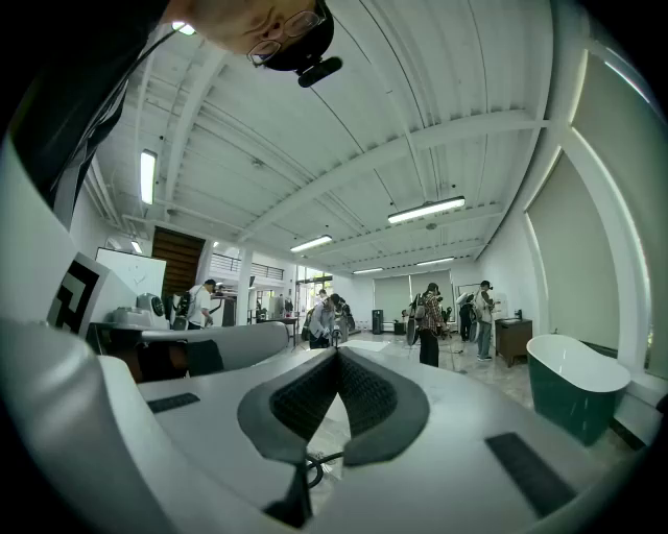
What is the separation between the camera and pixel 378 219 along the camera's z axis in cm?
305.5

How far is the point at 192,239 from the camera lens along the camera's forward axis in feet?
11.238

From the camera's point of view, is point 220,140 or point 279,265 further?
point 279,265

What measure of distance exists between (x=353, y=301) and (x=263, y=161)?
501.3 cm

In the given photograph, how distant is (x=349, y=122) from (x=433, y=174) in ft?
4.486

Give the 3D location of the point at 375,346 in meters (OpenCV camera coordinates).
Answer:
(0.609, 1.287, 2.381)

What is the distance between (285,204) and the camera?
2366mm

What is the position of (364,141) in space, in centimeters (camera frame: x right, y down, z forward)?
(30.1, -142.3, 147.3)

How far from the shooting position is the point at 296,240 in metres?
4.000

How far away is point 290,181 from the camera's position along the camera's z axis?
208.0cm

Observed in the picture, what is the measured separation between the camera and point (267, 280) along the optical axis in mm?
5115

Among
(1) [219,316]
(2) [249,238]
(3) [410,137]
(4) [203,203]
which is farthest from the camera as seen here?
(2) [249,238]

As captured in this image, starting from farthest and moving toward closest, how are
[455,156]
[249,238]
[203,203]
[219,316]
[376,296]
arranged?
[376,296] > [249,238] > [219,316] > [203,203] > [455,156]

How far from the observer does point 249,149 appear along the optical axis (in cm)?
148.2

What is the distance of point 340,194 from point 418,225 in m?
1.750

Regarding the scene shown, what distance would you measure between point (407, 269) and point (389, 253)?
926 millimetres

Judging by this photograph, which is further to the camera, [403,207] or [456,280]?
[456,280]

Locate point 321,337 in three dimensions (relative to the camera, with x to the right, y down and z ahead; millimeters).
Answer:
(-271, 1186, 2552)

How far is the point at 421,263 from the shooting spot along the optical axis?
15.528 feet

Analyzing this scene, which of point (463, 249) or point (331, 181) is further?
point (463, 249)

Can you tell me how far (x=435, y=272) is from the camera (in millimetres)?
5025

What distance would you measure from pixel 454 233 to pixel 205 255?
21.177 ft

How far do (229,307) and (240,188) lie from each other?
9.510 feet
